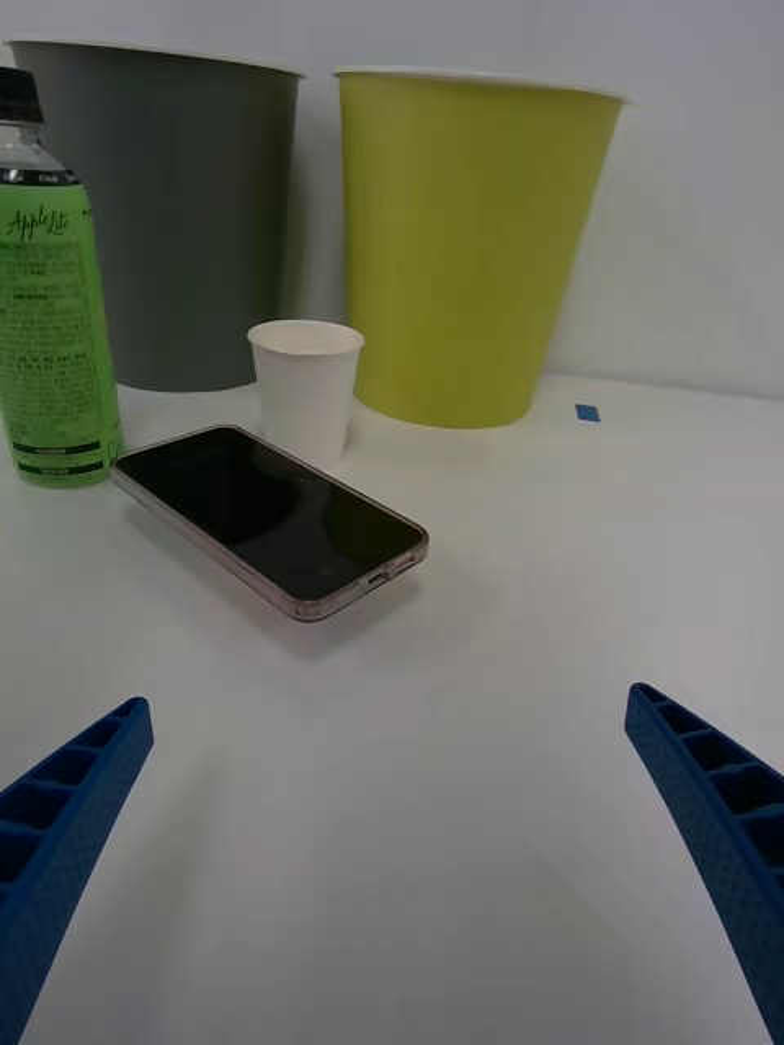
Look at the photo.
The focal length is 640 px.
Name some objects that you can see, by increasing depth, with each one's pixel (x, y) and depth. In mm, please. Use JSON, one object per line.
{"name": "black smartphone", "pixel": [311, 544], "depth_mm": 282}
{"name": "green plastic bottle", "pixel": [59, 405], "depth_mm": 349}
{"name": "white paper cup", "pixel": [304, 369], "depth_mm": 376}
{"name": "yellow-green bucket", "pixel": [467, 198], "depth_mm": 407}
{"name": "dark gray bucket", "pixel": [182, 162], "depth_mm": 427}
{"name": "small blue square", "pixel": [583, 412], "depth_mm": 562}

